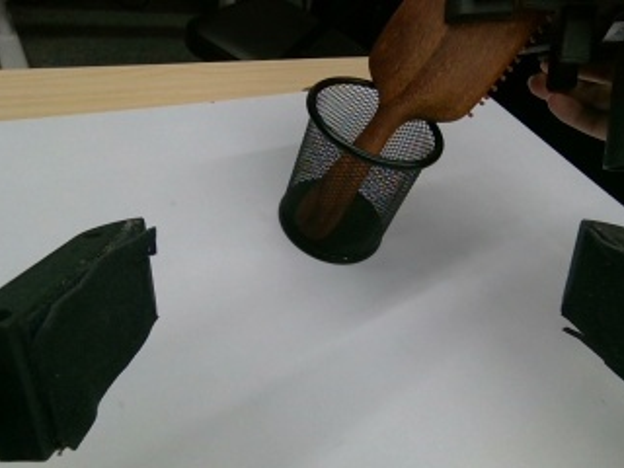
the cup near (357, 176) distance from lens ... 246 mm
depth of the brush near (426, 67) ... 260 mm
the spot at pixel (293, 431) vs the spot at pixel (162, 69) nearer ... The spot at pixel (293, 431)
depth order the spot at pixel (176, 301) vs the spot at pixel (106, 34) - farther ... The spot at pixel (106, 34)
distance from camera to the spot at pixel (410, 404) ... 250 mm
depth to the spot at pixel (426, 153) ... 268 mm
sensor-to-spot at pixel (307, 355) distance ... 253 mm
